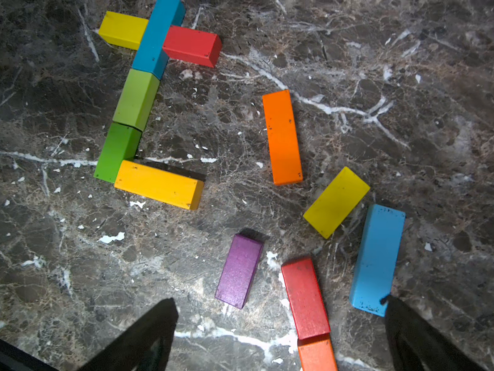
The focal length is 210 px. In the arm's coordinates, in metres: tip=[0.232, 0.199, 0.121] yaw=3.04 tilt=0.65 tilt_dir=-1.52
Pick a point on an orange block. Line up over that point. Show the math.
Orange block: at (286, 169)
Spot straight below the gripper: (290, 270)
Offset right in the image ≈ -0.003 m
Offset up in the image ≈ 0.088 m
Image right, in the arm's axes = (cos(yaw), sin(yaw)) = (cos(3.04), sin(3.04)) = (-0.995, 0.101)
Image up, in the arm's axes = (-sin(yaw), cos(yaw)) = (-0.101, -0.995)
Move = offset right × image right + offset up × image up = -0.003 × (-0.995, 0.101) + 0.088 × (-0.101, -0.995) = (-0.006, -0.088) m
Target = tip + move = (0.232, 0.199) + (-0.006, -0.088) = (0.226, 0.111) m
Distance to move = √((-0.006)² + (-0.088)²) = 0.088 m
Lined up before moving (within 0.02 m)? 0.088 ≥ 0.02, so no
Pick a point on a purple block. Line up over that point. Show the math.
Purple block: at (237, 276)
Spot straight below the gripper: (290, 270)
Offset right in the image ≈ -0.050 m
Offset up in the image ≈ -0.006 m
Image right, in the arm's axes = (cos(yaw), sin(yaw)) = (cos(3.04), sin(3.04)) = (-0.995, 0.101)
Image up, in the arm's axes = (-sin(yaw), cos(yaw)) = (-0.101, -0.995)
Move = offset right × image right + offset up × image up = -0.050 × (-0.995, 0.101) + (-0.006) × (-0.101, -0.995) = (0.050, 0.001) m
Target = tip + move = (0.232, 0.199) + (0.050, 0.001) = (0.282, 0.200) m
Distance to move = √(0.050² + 0.001²) = 0.050 m
Lined up before moving (within 0.02 m)? 0.050 ≥ 0.02, so no
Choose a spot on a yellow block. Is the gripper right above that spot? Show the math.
Yellow block: at (346, 189)
Spot straight below the gripper: (290, 270)
Offset right in the image ≈ 0.052 m
Offset up in the image ≈ 0.069 m
Image right, in the arm's axes = (cos(yaw), sin(yaw)) = (cos(3.04), sin(3.04)) = (-0.995, 0.101)
Image up, in the arm's axes = (-sin(yaw), cos(yaw)) = (-0.101, -0.995)
Move = offset right × image right + offset up × image up = 0.052 × (-0.995, 0.101) + 0.069 × (-0.101, -0.995) = (-0.059, -0.063) m
Target = tip + move = (0.232, 0.199) + (-0.059, -0.063) = (0.173, 0.136) m
Distance to move = √((-0.059)² + (-0.063)²) = 0.086 m
Lined up (within 0.02 m)? 0.086 ≥ 0.02, so no
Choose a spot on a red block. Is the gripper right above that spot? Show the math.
Red block: at (190, 45)
Spot straight below the gripper: (290, 270)
Offset right in the image ≈ -0.110 m
Offset up in the image ≈ 0.224 m
Image right, in the arm's axes = (cos(yaw), sin(yaw)) = (cos(3.04), sin(3.04)) = (-0.995, 0.101)
Image up, in the arm's axes = (-sin(yaw), cos(yaw)) = (-0.101, -0.995)
Move = offset right × image right + offset up × image up = -0.110 × (-0.995, 0.101) + 0.224 × (-0.101, -0.995) = (0.087, -0.234) m
Target = tip + move = (0.232, 0.199) + (0.087, -0.234) = (0.319, -0.035) m
Distance to move = √(0.087² + (-0.234)²) = 0.250 m
Lined up (within 0.02 m)? 0.250 ≥ 0.02, so no
